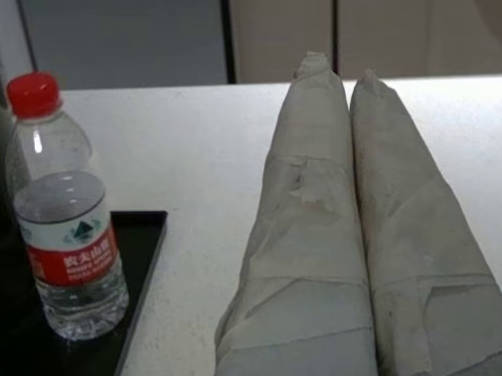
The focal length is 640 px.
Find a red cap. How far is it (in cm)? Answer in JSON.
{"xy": [35, 88], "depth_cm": 41.1}
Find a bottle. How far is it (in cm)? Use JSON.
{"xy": [53, 175], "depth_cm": 43.1}
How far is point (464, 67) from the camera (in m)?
1.792
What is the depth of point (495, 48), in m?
1.567
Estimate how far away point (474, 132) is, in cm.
75.2
